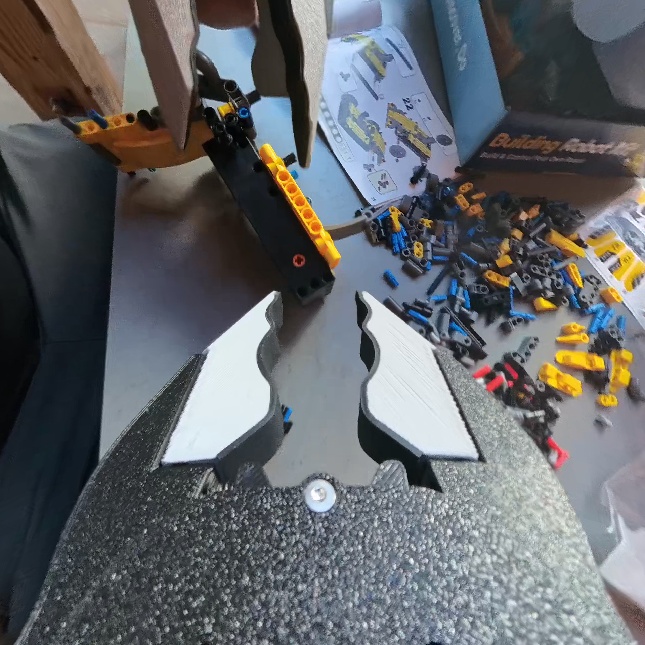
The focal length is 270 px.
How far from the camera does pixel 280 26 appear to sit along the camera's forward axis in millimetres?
144

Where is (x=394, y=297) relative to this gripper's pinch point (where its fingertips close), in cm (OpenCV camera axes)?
(5.9, -0.6, 6.7)

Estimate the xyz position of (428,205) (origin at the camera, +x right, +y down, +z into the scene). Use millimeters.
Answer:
(94, -104, 239)

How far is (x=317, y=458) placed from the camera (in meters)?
0.184

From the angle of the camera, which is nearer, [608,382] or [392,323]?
[392,323]

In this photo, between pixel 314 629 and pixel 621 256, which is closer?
pixel 314 629

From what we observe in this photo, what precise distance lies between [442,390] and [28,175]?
0.410 metres

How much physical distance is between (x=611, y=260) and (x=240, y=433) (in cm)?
37.0

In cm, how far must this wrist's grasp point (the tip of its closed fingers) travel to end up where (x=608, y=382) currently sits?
25.6

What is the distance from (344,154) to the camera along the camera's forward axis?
240 mm

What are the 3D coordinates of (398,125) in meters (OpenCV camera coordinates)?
(0.072, -0.187, 0.257)

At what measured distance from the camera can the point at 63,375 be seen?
0.245 metres

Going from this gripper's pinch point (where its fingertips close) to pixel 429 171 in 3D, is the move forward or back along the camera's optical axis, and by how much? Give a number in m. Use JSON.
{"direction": "forward", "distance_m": 0.099}

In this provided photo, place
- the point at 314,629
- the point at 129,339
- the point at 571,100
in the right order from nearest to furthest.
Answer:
the point at 314,629, the point at 129,339, the point at 571,100

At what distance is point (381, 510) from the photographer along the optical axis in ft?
0.162

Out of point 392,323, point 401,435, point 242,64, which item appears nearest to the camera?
point 401,435

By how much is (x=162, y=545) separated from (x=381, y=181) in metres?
0.266

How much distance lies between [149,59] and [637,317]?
40.5 cm

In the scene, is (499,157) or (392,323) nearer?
(392,323)

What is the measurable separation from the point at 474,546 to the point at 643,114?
35.9 cm

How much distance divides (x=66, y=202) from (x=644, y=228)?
58.8 cm

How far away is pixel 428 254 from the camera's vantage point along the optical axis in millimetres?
225

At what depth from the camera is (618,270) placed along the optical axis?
0.856 ft

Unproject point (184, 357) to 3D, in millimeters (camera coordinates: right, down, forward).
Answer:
(-95, 24, 186)

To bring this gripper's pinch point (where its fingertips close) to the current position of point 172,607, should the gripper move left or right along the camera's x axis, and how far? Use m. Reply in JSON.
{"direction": "left", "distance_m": 0.021}

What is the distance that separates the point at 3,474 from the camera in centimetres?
21.7

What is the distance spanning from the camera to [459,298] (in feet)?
0.724
